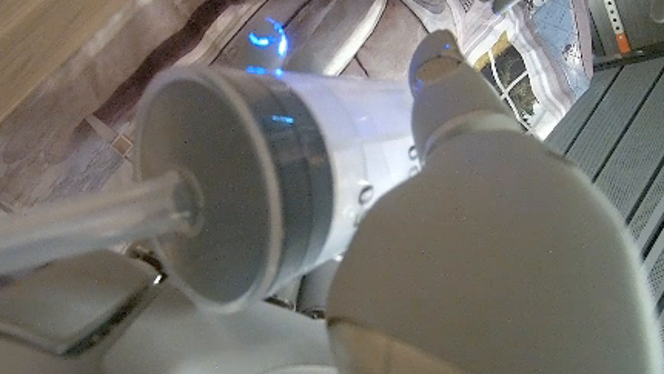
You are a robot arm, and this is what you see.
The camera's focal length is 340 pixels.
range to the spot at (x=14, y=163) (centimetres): 46.4
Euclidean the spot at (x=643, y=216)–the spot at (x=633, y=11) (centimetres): 107.0
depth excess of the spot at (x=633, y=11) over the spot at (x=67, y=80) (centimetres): 144.7
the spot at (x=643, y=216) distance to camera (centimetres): 142.9
